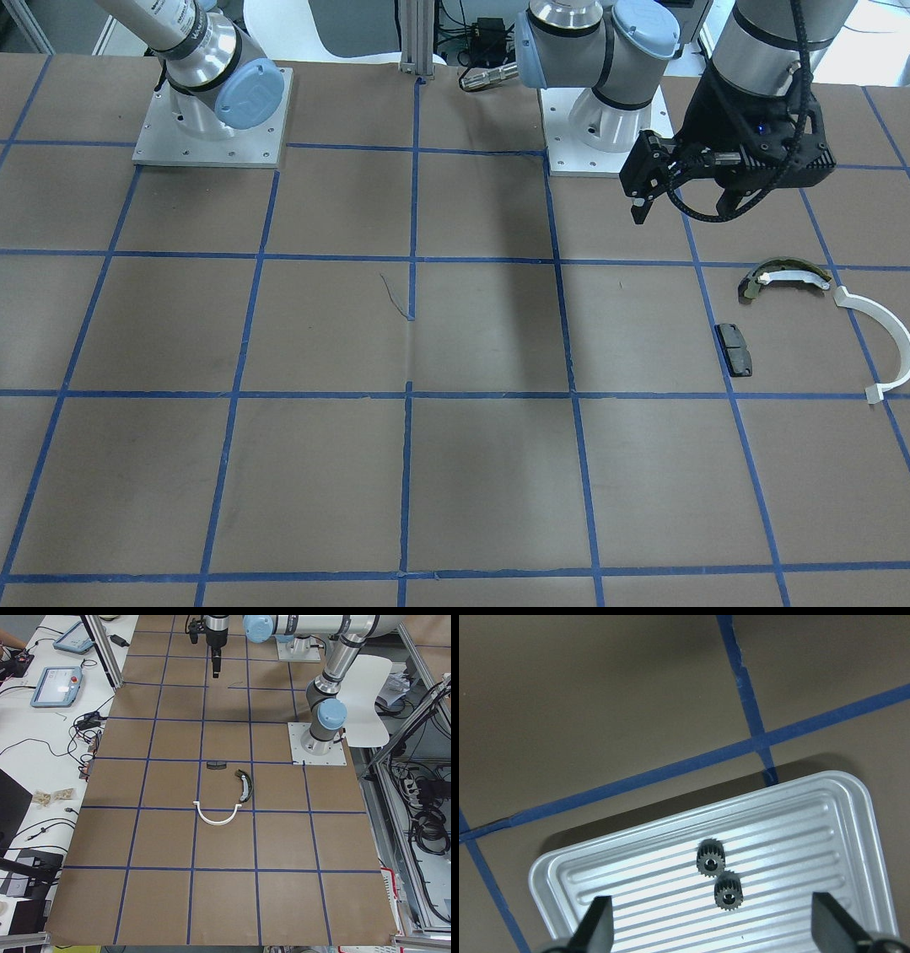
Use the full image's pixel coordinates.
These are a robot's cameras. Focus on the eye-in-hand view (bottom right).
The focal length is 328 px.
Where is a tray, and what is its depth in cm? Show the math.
Position in the image: (854, 798)
Edges: (544, 923), (882, 849)
Size in pixels = √((882 − 544)² + (923 − 849)²) = 346 px
Real size ≈ 26.0 cm
Distance from the camera = focal length × real size ÷ size in pixels = 328 × 26.0 ÷ 346 = 24.6 cm
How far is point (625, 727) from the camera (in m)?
0.235
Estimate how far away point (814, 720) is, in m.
0.225
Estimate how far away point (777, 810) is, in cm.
23.9
